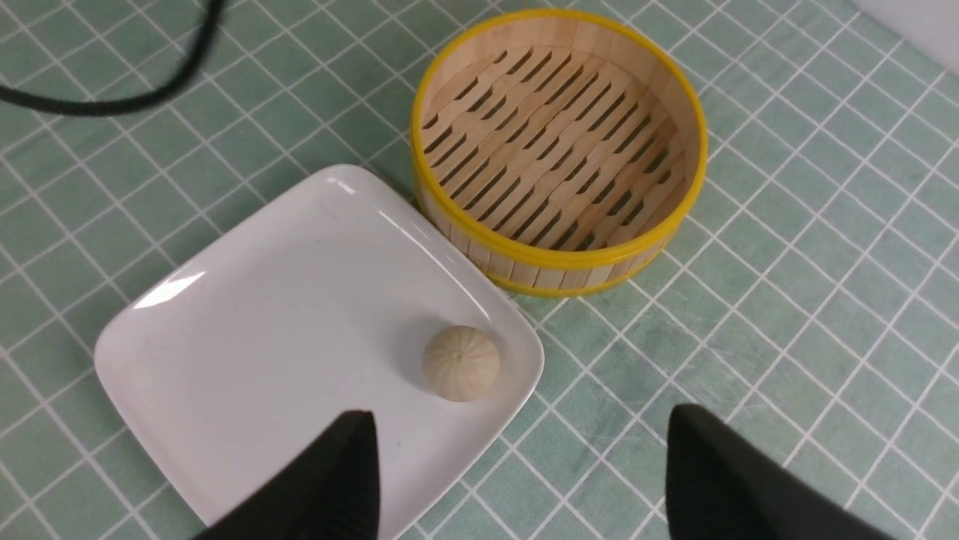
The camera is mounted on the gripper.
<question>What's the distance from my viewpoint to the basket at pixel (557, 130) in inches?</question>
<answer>21.9 inches from the camera.</answer>
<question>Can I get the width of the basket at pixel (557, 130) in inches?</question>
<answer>9.0 inches or so.</answer>
